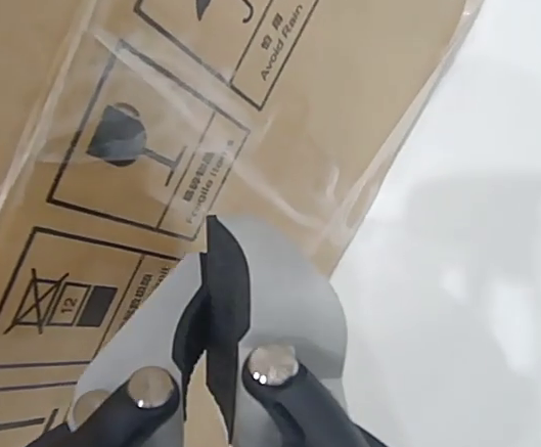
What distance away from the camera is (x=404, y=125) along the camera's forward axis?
0.206m

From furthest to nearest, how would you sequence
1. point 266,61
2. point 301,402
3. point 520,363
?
point 520,363 → point 266,61 → point 301,402

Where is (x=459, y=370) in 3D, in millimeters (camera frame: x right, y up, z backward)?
(71, -57, -192)

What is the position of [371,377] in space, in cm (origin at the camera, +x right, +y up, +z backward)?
(4.1, -6.5, -20.7)

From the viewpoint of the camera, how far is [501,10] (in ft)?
0.663

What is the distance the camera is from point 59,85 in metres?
0.081

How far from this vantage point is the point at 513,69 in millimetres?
197

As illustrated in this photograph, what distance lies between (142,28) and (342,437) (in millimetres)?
77

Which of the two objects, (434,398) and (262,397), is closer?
(262,397)

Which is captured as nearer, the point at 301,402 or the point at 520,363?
the point at 301,402

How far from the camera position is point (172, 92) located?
0.331 feet

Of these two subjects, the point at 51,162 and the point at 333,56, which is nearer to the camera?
the point at 51,162

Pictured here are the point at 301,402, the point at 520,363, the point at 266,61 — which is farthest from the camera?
the point at 520,363

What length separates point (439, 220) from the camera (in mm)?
203

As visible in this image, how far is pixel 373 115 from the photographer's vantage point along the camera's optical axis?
178 millimetres

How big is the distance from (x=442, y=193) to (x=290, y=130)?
8.9 cm

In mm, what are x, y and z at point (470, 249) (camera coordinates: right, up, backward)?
(77, -11, -196)

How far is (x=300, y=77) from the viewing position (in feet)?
0.436

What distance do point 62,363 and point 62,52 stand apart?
2.92 inches

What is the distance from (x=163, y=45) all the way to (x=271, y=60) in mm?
35

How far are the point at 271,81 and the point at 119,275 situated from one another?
6.1 centimetres

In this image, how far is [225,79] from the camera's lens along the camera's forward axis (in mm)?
111

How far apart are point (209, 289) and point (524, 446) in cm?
14.1
